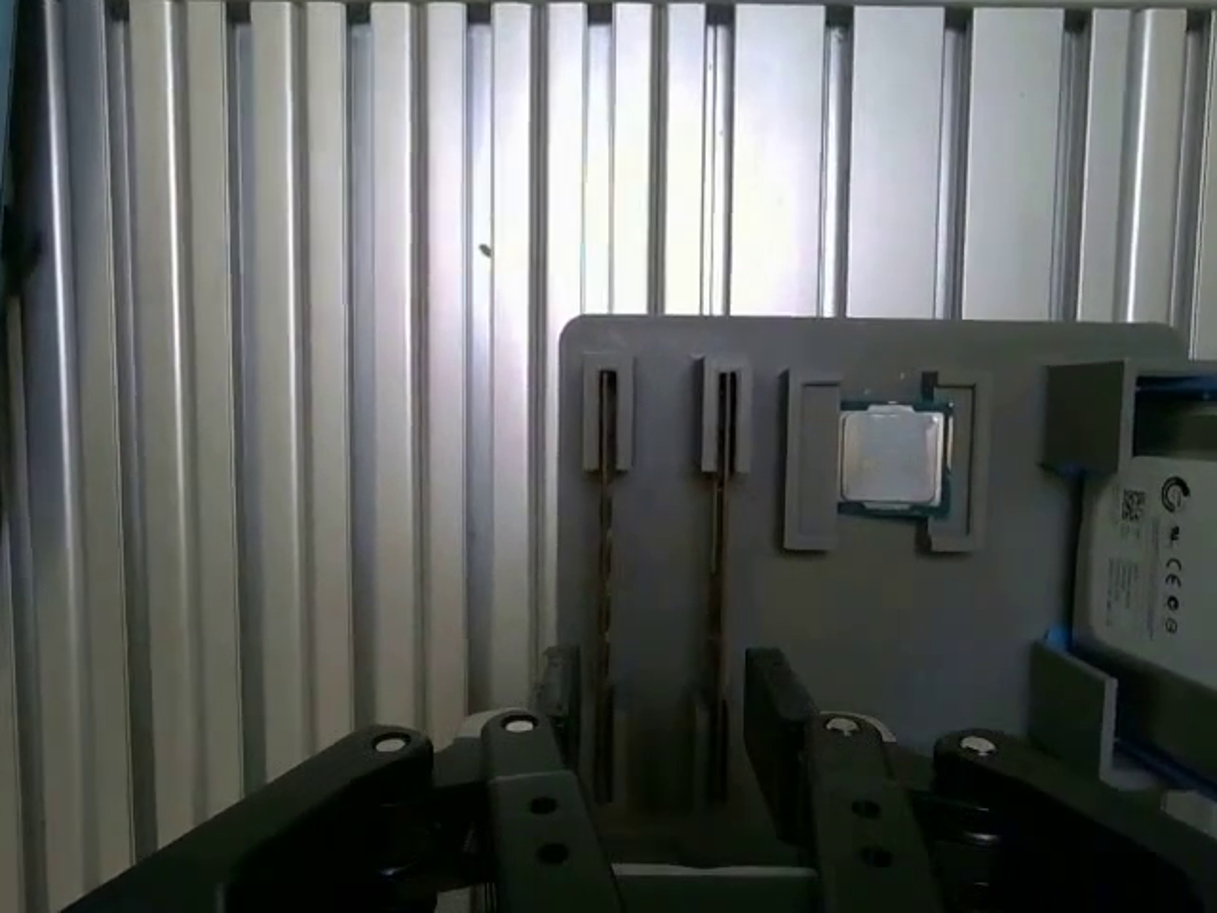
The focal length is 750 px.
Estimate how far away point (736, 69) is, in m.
0.24
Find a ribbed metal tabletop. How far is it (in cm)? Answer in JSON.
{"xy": [231, 383], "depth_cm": 25.5}
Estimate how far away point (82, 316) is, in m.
0.25
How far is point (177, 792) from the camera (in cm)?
26.5
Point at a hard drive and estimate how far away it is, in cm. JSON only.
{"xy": [1151, 571], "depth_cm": 21.1}
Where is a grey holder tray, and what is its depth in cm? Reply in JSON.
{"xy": [875, 626], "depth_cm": 25.1}
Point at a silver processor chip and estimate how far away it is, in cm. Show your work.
Pixel: (890, 459)
Edge pixels: (841, 457), (944, 457)
Size in the image = 944 - 841 = 103 px
Actual size ≈ 3.1 cm
Depth = focal length · actual size / size in the image = 750 · 3.1 / 103 = 22.6 cm
